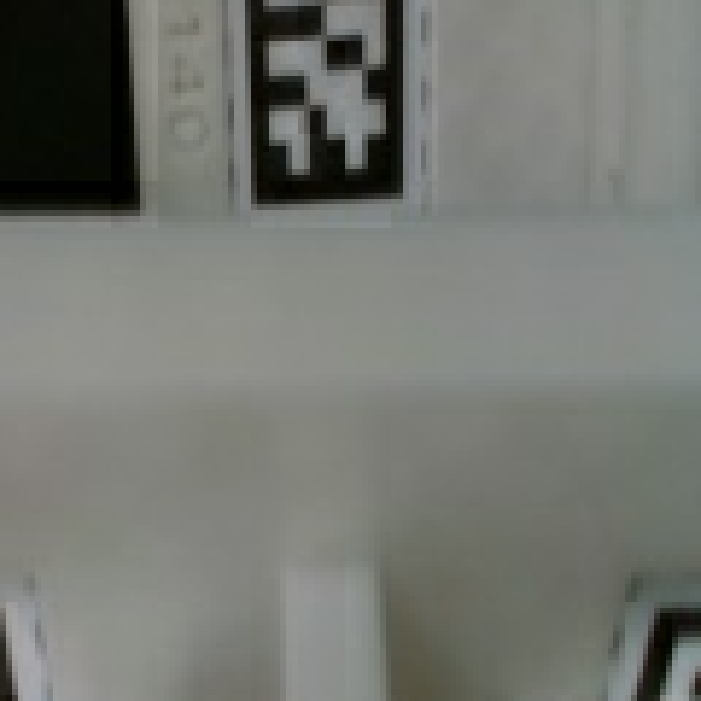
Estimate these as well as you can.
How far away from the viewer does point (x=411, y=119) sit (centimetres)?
12.1 centimetres
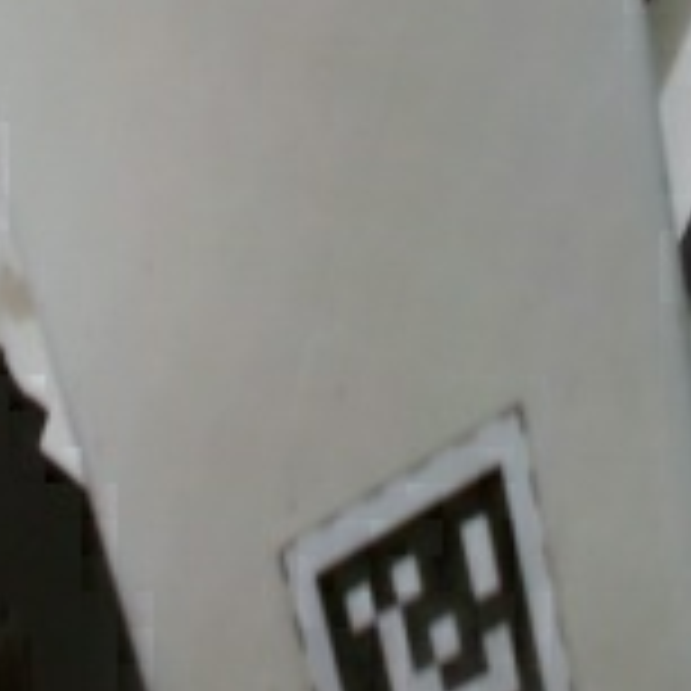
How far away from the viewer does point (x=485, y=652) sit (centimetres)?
7.5 centimetres
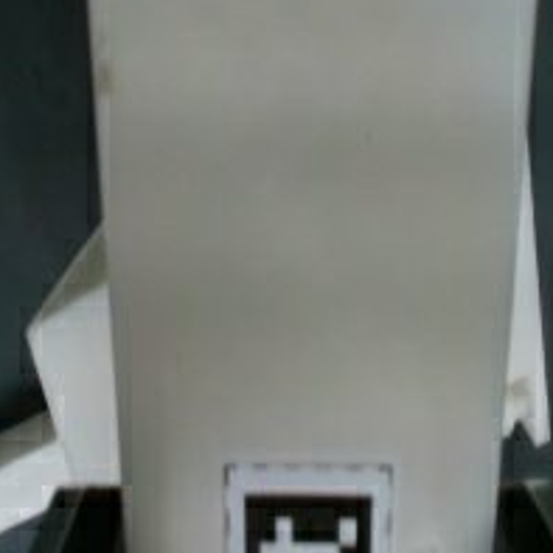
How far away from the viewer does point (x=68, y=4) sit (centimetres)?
22.0 centimetres
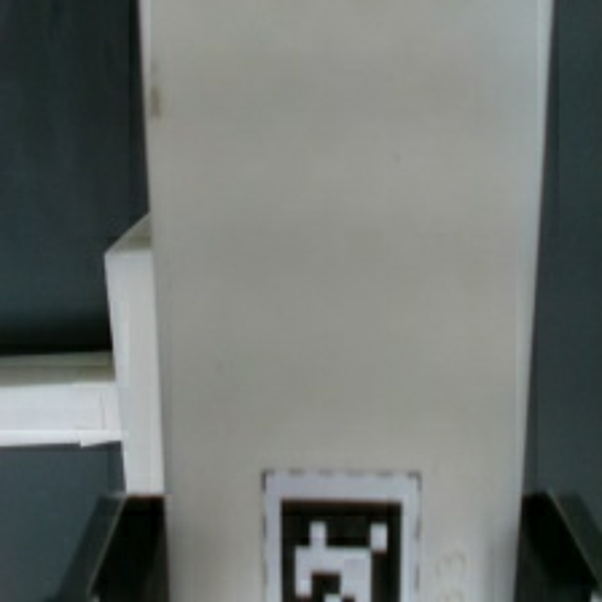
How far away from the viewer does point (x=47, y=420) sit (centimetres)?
24.5 centimetres
